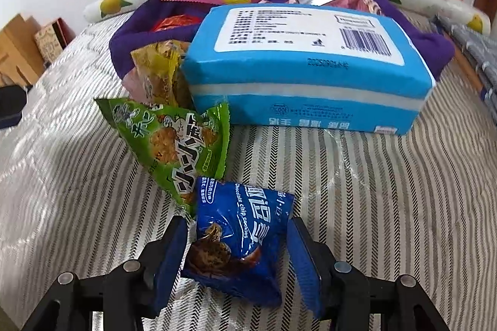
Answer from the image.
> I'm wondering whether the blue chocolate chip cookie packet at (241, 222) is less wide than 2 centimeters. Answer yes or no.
No.
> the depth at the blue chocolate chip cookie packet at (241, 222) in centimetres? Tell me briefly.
Roughly 10.9 centimeters.
